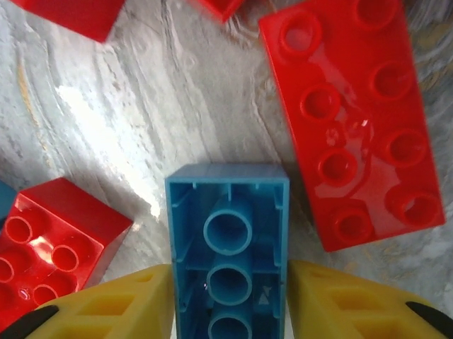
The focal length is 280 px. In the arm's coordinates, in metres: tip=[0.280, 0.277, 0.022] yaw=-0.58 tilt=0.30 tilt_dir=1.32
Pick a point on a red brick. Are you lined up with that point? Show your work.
Red brick: pixel (354, 120)
Where the gripper would land: (230, 274)
Gap right in the picture ≈ 0.033 m
Gap up in the picture ≈ 0.050 m
Picture right, in the arm's axes = (cos(yaw), sin(yaw)) = (cos(-0.58), sin(-0.58)) = (0.836, -0.548)
Picture up, in the arm's axes = (-sin(yaw), cos(yaw)) = (0.548, 0.836)
Move = gap right · picture right + gap up · picture up = 0.033 · (0.836, -0.548) + 0.050 · (0.548, 0.836) = (0.055, 0.024) m
Target = tip + move = (0.280, 0.277) + (0.055, 0.024) = (0.335, 0.301) m
Length of the move = √(0.055² + 0.024²) = 0.060 m
Lined up (within 0.02 m)? 0.060 ≥ 0.02, so no
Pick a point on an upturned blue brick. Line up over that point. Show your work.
Upturned blue brick: pixel (228, 212)
Where the gripper would land: (230, 274)
Gap right in the picture ≈ 0.001 m
Gap up in the picture ≈ 0.027 m
Picture right, in the arm's axes = (cos(yaw), sin(yaw)) = (cos(-0.58), sin(-0.58)) = (0.836, -0.548)
Picture up, in the arm's axes = (-sin(yaw), cos(yaw)) = (0.548, 0.836)
Move = gap right · picture right + gap up · picture up = 0.001 · (0.836, -0.548) + 0.027 · (0.548, 0.836) = (0.016, 0.022) m
Target = tip + move = (0.280, 0.277) + (0.016, 0.022) = (0.296, 0.299) m
Length of the move = √(0.016² + 0.022²) = 0.027 m
Already lined up (within 0.02 m)? 0.027 ≥ 0.02, so no
